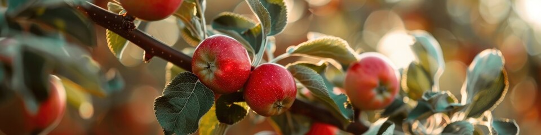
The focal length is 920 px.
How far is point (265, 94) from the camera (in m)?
0.922
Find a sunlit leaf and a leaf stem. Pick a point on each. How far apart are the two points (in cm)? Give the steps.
Sunlit leaf: at (64, 22), depth ≈ 92.3 cm
Leaf stem: at (261, 49), depth ≈ 98.9 cm
Gap in the image plane ≈ 19.9 cm
Depth gap = 98.9 − 92.3 = 6.6 cm
Total distance = √(gap in the image plane² + depth gap²) = √(19.9² + 6.6²) = 21.0 cm
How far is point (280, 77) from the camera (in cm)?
93.7
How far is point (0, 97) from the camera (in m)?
1.048
